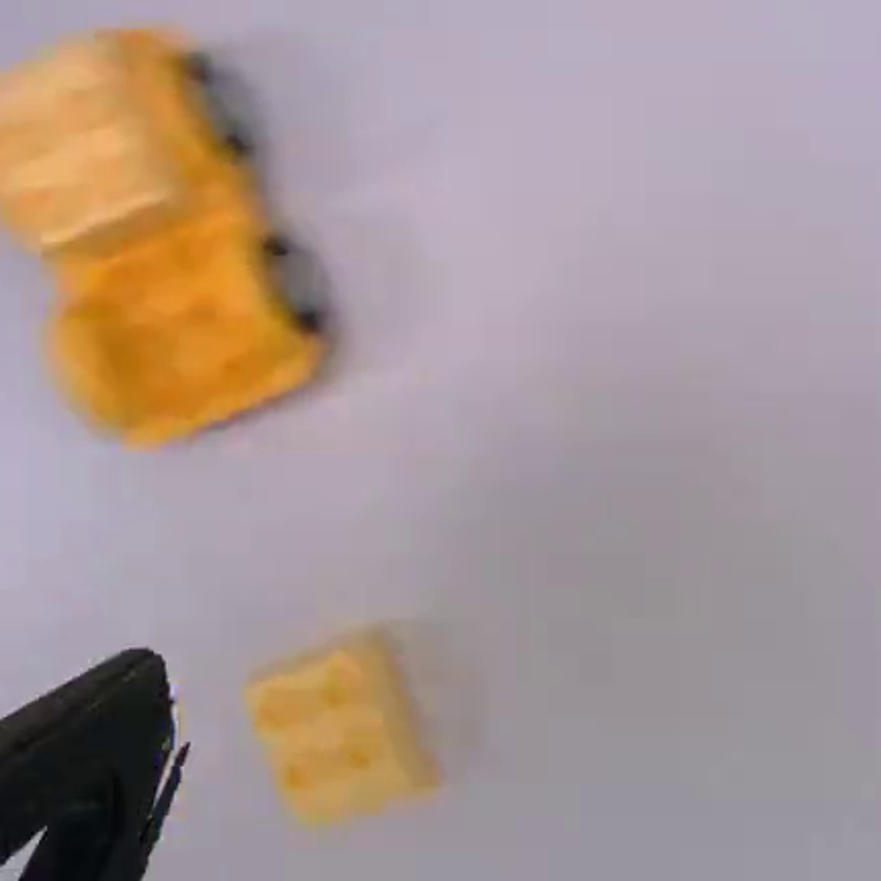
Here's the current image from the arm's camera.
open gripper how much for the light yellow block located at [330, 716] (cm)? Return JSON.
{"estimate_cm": 3.7}
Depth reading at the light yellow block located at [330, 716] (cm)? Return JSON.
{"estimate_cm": 19.9}
